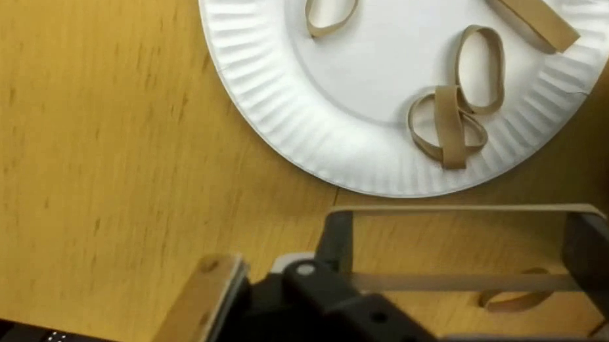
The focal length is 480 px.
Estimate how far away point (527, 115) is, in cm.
28.6
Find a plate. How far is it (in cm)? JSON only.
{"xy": [322, 92], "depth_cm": 28.7}
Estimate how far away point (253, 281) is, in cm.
35.1
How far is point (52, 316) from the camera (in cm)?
36.4
